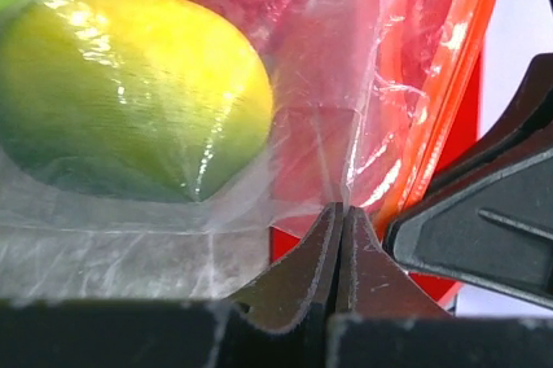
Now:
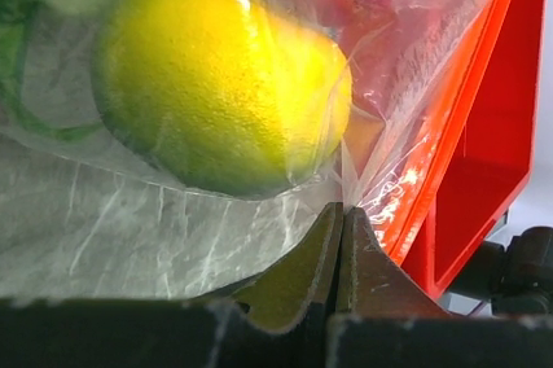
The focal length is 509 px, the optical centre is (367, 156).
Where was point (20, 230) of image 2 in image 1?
out of view
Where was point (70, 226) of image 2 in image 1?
out of view
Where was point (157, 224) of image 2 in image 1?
hidden
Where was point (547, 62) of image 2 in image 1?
hidden
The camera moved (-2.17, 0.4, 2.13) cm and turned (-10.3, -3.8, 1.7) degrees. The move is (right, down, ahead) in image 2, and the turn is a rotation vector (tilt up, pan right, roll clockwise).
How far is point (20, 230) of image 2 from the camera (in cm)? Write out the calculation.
In image 1: out of view, so can't triangulate
Depth ≈ 18.0 cm
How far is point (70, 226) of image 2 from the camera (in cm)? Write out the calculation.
In image 1: out of view, so can't triangulate
Depth ≈ 19.6 cm
